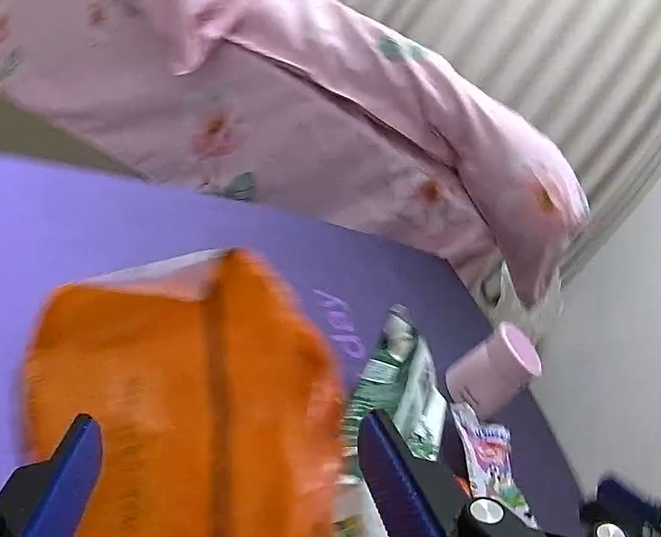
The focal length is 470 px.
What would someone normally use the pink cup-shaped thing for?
Holding drinks
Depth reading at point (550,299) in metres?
1.85 m
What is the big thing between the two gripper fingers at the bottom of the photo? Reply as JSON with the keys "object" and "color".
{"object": "bag", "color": "orange"}
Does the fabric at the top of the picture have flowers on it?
Yes, it has a floral pattern.
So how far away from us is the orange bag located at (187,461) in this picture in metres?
0.13 m
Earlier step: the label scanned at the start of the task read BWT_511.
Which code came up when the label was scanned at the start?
BWT_511
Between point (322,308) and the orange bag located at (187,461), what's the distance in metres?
0.22 m
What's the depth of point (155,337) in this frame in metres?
0.15 m
